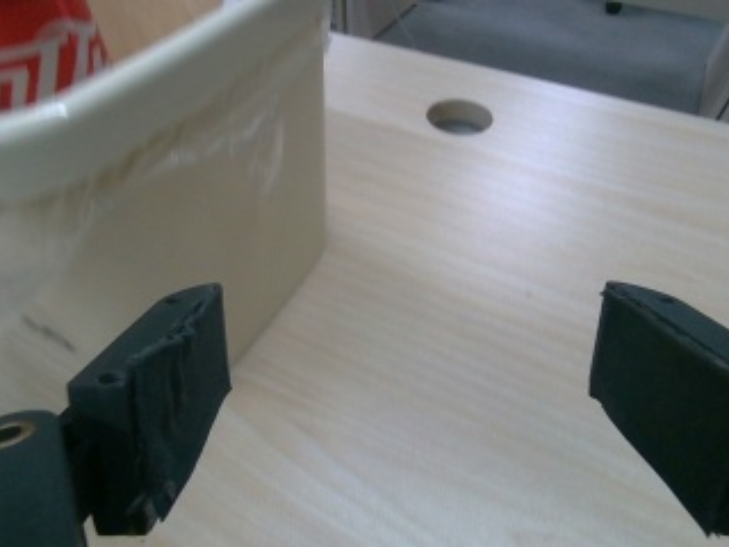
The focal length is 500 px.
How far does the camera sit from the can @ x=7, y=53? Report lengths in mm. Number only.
162
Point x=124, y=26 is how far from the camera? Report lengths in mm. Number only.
260
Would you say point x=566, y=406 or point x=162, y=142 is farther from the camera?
point x=566, y=406
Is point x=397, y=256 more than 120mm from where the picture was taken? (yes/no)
yes
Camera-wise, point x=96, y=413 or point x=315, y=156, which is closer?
point x=96, y=413
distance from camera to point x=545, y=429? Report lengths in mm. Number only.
216
